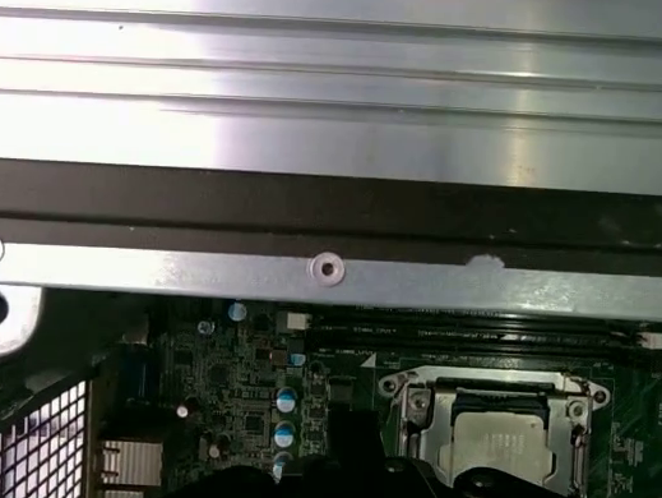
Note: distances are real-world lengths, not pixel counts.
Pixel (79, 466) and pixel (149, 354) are 5.1 centimeters apart.
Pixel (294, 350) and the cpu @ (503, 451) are 10.2 centimeters apart.
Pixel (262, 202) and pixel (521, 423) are 19.5 centimeters apart.
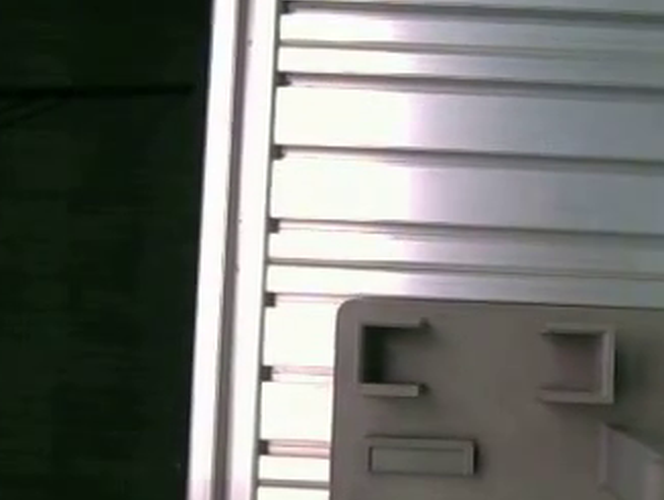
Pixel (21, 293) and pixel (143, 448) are 31.6 centimeters apart.
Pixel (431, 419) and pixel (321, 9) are 23.0 centimeters apart.
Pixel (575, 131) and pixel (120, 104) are 106.2 centimeters apart.
